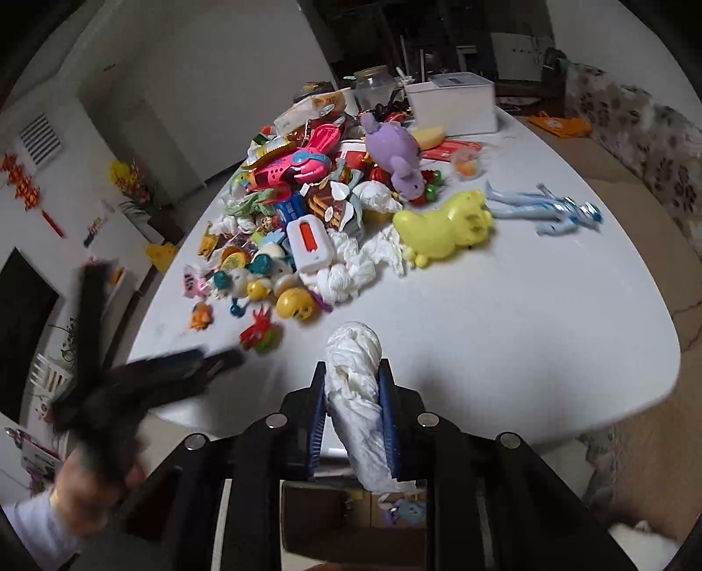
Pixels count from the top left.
distance from camera to the white table near (505, 329)? (Unit: cm) Just the number.
Answer:
20.0
The brown cardboard box near (351, 527) and the purple plush near (395, 149): which one is nearer to the camera?
Answer:
purple plush
The white box near (452, 102): how much farther than the yellow duck toy near (442, 228)? (Unit: cm) Just the number.
Answer:
12.9
Estimate how far from the lens the crumpled white tissue near (355, 347) is. (Unit: cm) Just the number.
Answer:
11.6
Which object, the spot at pixel (202, 161) or the spot at pixel (338, 307), has more distance to the camera?
Answer:
spot at pixel (202, 161)
